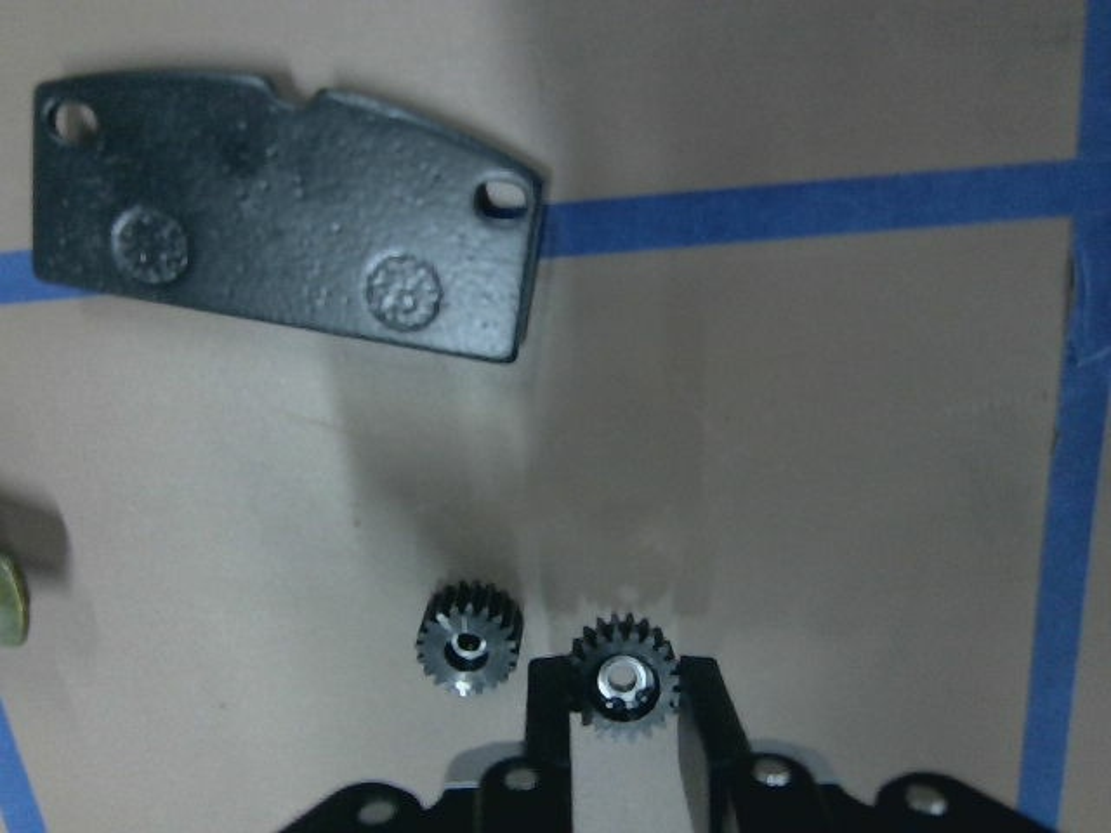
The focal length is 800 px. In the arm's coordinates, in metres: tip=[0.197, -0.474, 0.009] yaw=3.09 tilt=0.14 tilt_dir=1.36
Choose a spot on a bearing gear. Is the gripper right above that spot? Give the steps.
Bearing gear: pixel (469, 641)
Going straight down, the gripper lands at: (622, 708)
Offset right in the picture ~ -0.031 m
Offset up in the picture ~ 0.008 m
Picture right, in the arm's axes = (cos(yaw), sin(yaw)) = (cos(3.09), sin(3.09)) = (-0.999, 0.052)
Picture up, in the arm's axes = (-sin(yaw), cos(yaw)) = (-0.052, -0.999)
Move = offset right * picture right + offset up * picture up = -0.031 * (-0.999, 0.052) + 0.008 * (-0.052, -0.999) = (0.031, -0.010) m
Target = tip + move = (0.197, -0.474) + (0.031, -0.010) = (0.228, -0.484) m
Length of the move = sqrt(0.031**2 + (-0.010)**2) = 0.033 m
Lined up (within 0.02 m)? 0.033 >= 0.02, so no
